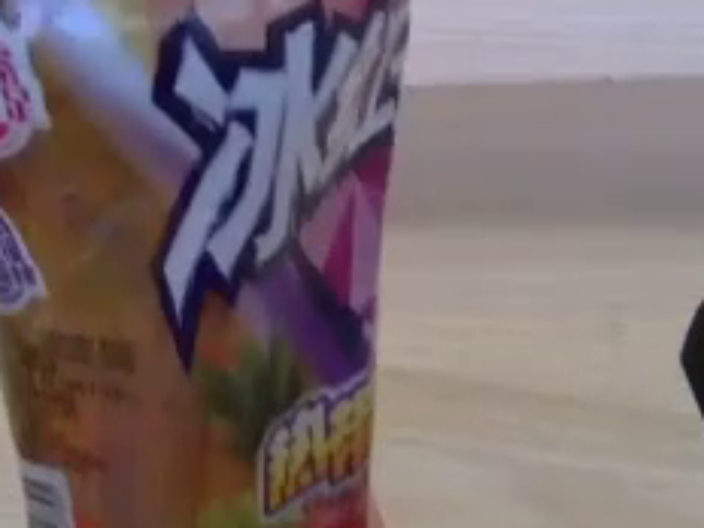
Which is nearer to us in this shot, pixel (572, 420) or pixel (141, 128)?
pixel (141, 128)
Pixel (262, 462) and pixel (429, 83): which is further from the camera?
pixel (429, 83)
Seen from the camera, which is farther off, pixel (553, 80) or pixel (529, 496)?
pixel (553, 80)
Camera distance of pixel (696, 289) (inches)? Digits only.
12.8
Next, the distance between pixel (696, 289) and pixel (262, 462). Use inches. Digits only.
8.9
